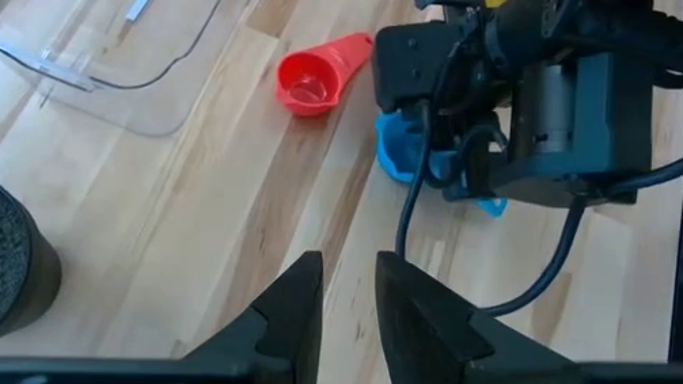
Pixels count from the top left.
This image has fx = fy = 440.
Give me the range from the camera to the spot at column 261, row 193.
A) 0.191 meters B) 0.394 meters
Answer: B)
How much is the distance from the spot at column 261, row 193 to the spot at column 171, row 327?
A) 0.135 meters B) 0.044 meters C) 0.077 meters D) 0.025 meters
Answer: A)
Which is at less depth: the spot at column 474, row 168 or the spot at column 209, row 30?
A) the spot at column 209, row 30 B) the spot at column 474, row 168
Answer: B)
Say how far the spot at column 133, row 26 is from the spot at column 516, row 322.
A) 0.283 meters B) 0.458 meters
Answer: B)
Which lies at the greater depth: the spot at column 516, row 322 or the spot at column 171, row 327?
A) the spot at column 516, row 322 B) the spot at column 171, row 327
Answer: A)
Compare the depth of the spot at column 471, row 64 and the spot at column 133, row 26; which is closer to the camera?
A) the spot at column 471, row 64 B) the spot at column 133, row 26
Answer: A)
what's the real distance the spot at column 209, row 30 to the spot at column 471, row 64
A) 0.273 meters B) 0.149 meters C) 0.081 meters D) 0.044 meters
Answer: A)
